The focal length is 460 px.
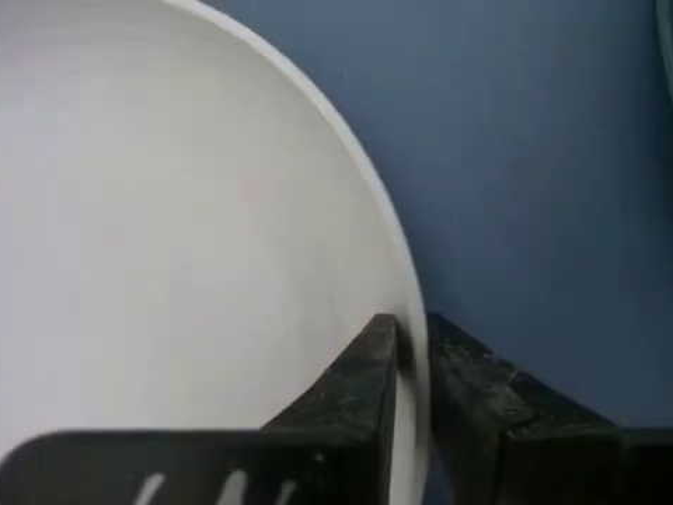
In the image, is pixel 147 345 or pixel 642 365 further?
pixel 147 345

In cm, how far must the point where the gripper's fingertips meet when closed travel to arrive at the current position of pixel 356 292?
1.9

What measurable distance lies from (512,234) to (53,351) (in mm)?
135

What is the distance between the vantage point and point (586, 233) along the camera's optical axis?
101 millimetres

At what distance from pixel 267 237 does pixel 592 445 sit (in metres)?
0.100

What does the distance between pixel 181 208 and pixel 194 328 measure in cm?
3.4

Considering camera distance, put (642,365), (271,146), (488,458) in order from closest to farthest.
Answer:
1. (488,458)
2. (642,365)
3. (271,146)

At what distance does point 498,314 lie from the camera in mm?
105

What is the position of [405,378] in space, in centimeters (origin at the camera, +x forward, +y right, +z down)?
(10.1, 1.6, 2.8)

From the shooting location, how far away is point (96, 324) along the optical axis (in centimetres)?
13.8

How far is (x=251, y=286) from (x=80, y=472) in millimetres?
92

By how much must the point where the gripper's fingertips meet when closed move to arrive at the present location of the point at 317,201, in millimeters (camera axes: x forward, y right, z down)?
(11, -24, -34)

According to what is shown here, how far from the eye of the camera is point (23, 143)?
14.1 centimetres

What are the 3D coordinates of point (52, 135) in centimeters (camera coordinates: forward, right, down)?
(13.9, -8.2, -3.4)

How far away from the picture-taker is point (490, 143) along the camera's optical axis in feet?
0.352

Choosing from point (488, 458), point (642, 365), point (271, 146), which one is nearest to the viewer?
point (488, 458)

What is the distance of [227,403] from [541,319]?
87mm

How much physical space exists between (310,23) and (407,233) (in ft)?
0.202

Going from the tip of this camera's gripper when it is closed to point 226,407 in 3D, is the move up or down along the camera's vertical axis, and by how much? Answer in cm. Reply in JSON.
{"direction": "down", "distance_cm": 2.3}

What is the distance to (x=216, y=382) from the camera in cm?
12.9

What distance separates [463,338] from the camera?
0.085 m

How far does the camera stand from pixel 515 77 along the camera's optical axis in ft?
0.349

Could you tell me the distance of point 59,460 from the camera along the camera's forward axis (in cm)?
3.6

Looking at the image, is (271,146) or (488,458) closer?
(488,458)

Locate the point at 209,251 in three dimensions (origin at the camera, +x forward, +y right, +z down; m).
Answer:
(0.130, -0.035, 0.000)

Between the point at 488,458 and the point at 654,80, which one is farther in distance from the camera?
the point at 654,80

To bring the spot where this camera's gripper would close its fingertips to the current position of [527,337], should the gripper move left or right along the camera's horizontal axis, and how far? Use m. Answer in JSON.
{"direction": "right", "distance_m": 0.026}
